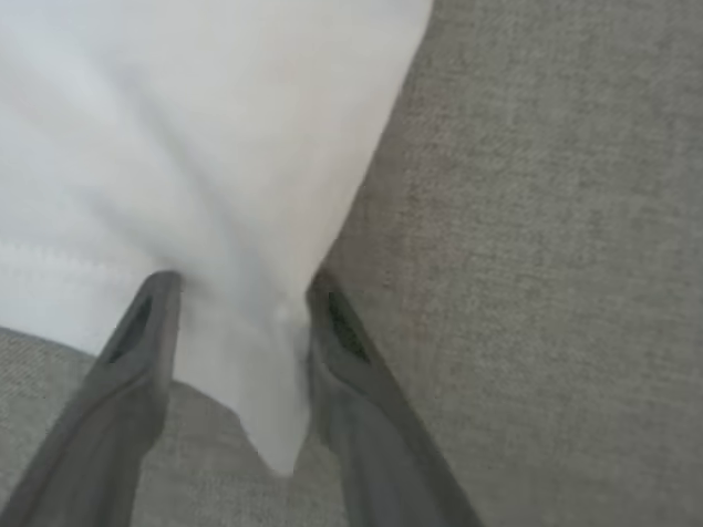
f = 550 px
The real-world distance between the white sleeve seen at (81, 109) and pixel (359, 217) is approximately 0.05 m.
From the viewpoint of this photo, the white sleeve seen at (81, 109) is 0.09 m away.
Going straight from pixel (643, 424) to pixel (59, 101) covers 0.12 m.
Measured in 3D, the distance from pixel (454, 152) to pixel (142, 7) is 0.06 m.
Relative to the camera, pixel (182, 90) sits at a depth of 0.09 m.
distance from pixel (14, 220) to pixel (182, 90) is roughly 0.04 m
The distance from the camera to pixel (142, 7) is 0.09 m.
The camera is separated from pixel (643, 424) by 0.10 m.
